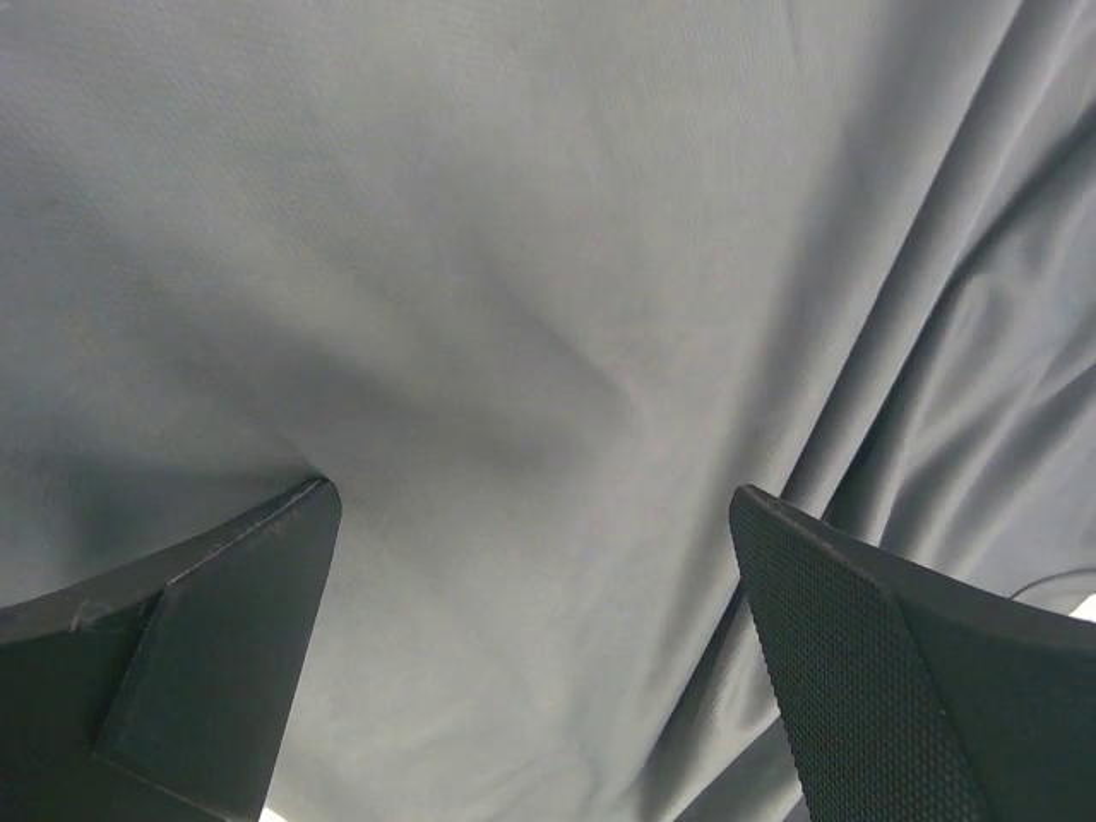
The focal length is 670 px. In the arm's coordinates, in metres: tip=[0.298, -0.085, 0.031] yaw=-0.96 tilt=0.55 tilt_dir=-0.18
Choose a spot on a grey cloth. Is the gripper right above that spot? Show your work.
Grey cloth: pixel (542, 273)
Going straight down, the gripper lands at: (500, 459)
Error right in the image ≈ 0.010 m
Error up in the image ≈ 0.046 m
Image right, in the arm's axes = (cos(yaw), sin(yaw)) = (cos(-0.96), sin(-0.96)) = (0.574, -0.819)
Image up, in the arm's axes = (-sin(yaw), cos(yaw)) = (0.819, 0.574)
Move = error right × image right + error up × image up = 0.010 × (0.574, -0.819) + 0.046 × (0.819, 0.574) = (0.043, 0.018) m
Goal = tip + move = (0.298, -0.085) + (0.043, 0.018) = (0.341, -0.067) m
Distance to move = √(0.043² + 0.018²) = 0.047 m
Lined up (within 0.02 m)? 0.047 ≥ 0.02, so no
